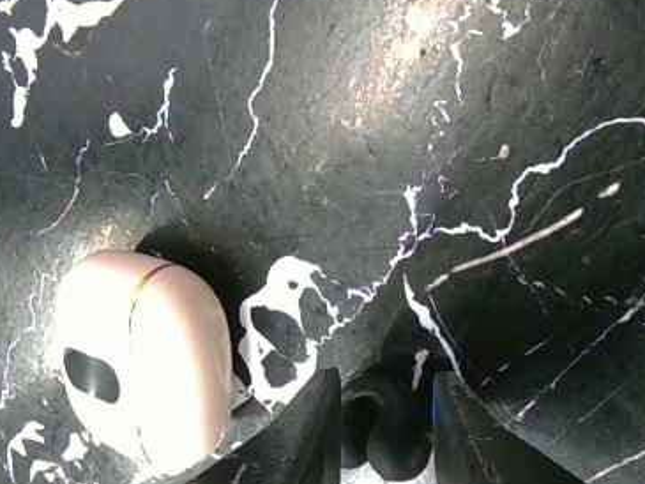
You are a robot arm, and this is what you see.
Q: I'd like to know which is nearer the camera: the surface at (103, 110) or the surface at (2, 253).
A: the surface at (103, 110)
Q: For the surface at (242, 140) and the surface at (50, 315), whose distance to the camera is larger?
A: the surface at (50, 315)
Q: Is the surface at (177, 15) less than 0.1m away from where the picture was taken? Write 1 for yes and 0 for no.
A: 0
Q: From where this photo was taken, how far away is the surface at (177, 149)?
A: 0.165m
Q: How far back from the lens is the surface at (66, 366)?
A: 0.173m
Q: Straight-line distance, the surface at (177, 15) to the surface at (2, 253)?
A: 0.098m
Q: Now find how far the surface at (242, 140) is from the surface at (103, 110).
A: 0.040m
